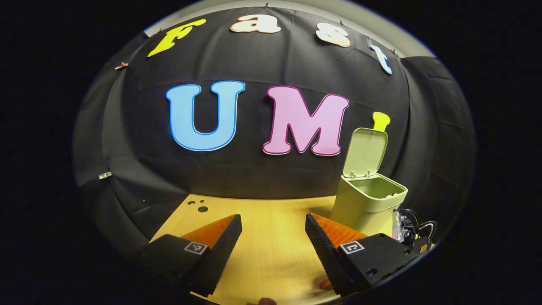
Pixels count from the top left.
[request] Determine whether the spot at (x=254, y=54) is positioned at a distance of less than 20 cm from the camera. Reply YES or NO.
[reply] NO
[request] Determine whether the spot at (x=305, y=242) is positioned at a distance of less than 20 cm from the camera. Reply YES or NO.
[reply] NO
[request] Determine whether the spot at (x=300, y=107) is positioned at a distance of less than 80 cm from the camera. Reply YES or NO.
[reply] YES
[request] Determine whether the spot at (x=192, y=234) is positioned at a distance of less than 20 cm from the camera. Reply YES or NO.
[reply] YES
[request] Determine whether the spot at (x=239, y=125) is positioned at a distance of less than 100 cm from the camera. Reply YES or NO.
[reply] YES
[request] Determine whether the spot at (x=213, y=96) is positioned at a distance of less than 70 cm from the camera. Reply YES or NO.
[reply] YES
